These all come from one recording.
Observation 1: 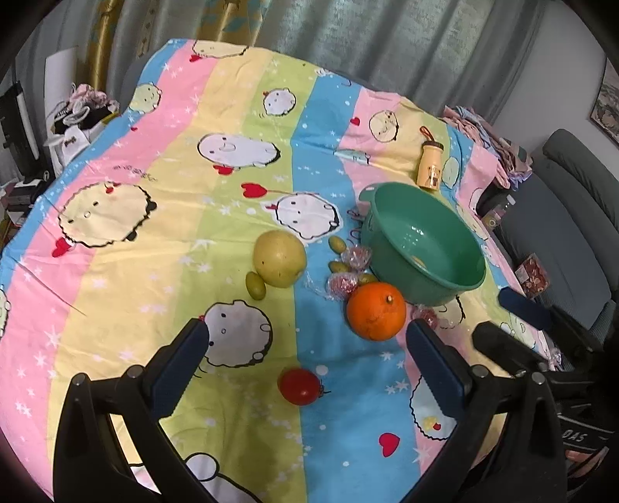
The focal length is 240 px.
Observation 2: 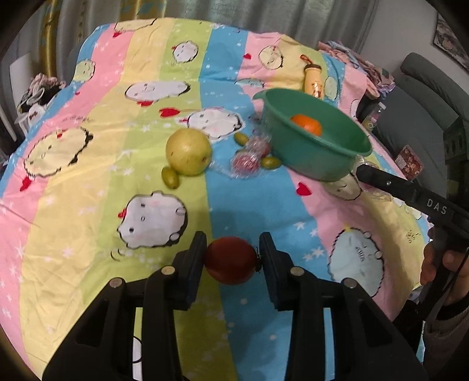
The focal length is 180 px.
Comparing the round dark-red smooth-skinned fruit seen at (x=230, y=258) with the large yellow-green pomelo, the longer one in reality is the large yellow-green pomelo.
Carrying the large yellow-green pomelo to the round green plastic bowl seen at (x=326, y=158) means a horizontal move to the right in the frame.
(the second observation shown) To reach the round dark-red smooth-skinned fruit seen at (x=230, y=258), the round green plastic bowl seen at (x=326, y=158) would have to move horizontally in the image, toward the left.
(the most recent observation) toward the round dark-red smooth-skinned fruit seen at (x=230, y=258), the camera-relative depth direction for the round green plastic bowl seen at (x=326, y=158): closer
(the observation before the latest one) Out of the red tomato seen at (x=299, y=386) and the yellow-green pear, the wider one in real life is the yellow-green pear.
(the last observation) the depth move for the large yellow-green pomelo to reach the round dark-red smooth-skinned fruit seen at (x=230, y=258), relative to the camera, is closer
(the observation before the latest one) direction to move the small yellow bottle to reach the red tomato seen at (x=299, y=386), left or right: left
